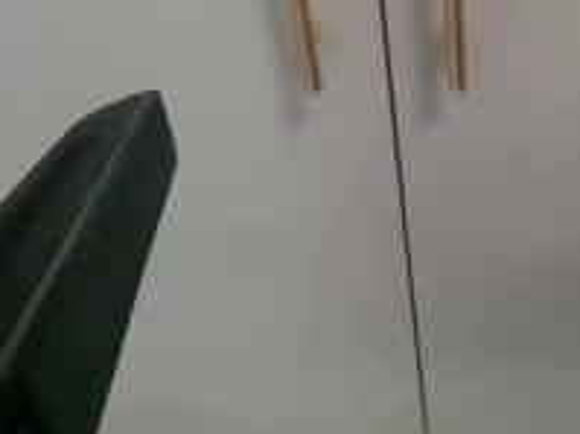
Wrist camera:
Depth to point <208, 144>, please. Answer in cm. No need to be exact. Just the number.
59
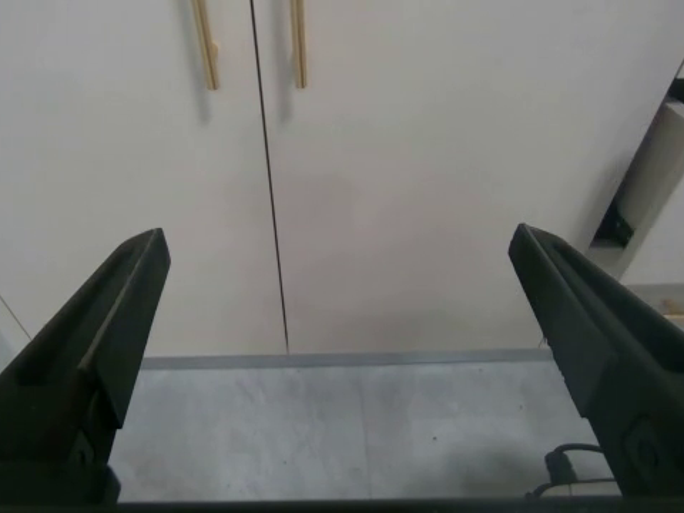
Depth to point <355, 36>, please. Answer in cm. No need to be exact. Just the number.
41
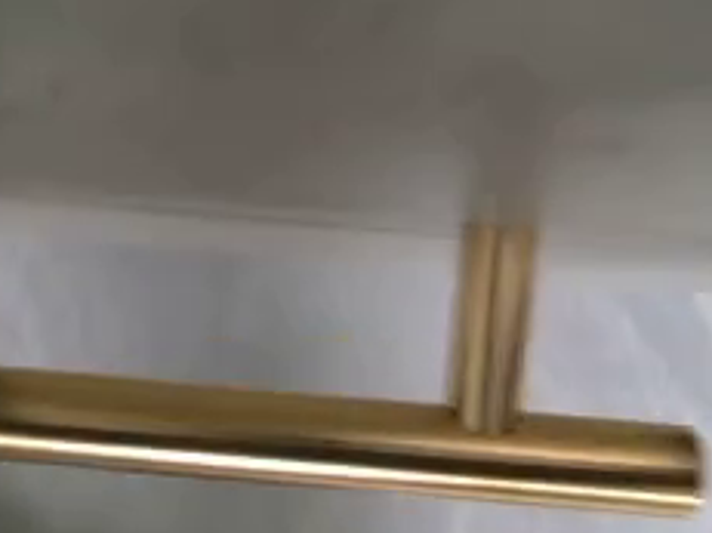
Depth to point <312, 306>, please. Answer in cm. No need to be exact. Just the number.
54
